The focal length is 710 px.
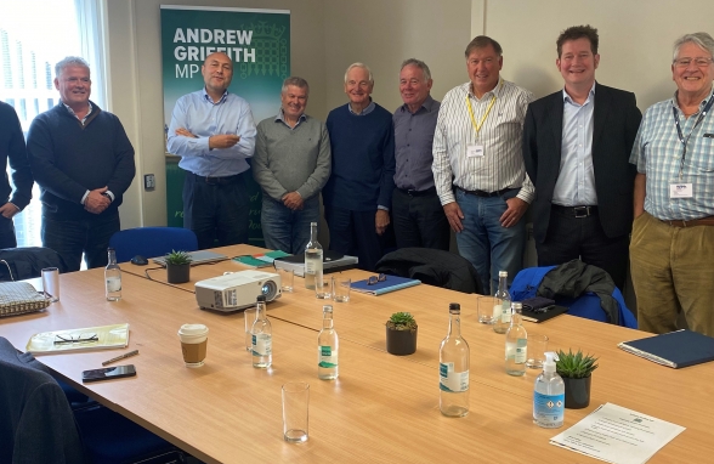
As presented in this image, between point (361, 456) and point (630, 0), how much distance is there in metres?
3.68

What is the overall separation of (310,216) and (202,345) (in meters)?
3.23

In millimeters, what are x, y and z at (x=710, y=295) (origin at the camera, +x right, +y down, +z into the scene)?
(1788, 322, 3591)

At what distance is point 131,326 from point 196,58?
3.39m

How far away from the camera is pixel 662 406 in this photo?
192 centimetres

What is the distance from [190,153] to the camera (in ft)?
16.9

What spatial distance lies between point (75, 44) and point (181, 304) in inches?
116

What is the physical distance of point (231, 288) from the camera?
9.18 feet

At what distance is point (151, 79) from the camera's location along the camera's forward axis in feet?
18.0

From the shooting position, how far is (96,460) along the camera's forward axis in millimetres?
2321

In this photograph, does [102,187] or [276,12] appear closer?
[102,187]

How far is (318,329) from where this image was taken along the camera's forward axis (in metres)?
2.64

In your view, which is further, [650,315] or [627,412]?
[650,315]

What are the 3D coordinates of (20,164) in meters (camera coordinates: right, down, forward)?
(-2.07, -0.41, 4.38)

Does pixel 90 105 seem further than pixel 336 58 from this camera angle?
No

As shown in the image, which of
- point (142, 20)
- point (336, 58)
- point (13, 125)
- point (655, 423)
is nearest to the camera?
point (655, 423)

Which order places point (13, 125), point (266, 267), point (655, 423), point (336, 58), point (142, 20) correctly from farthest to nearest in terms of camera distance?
point (336, 58), point (142, 20), point (13, 125), point (266, 267), point (655, 423)

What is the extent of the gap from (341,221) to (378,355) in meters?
3.00

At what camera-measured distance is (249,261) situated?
12.1 feet

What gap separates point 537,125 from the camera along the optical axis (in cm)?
421

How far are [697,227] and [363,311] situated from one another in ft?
6.03

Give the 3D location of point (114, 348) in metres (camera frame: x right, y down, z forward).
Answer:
(-0.83, 0.40, 2.45)

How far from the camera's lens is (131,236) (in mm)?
4205
